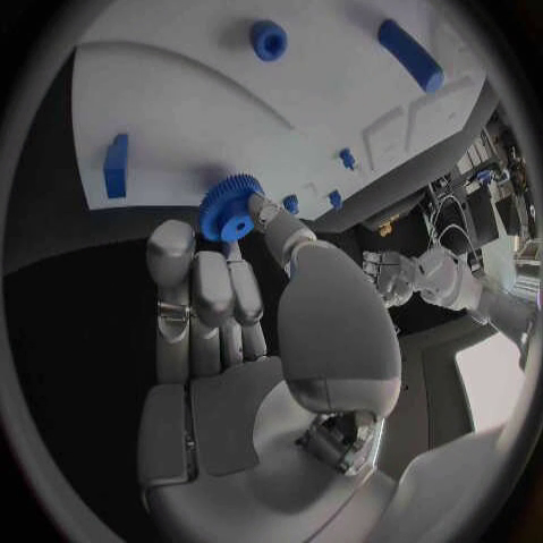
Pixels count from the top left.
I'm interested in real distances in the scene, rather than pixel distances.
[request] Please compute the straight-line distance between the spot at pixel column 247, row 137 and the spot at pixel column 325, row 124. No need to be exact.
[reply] 3 inches
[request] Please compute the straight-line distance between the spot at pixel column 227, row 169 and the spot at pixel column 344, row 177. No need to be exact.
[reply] 7 inches
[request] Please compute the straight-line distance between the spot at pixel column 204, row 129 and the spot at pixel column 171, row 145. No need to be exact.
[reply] 1 inch
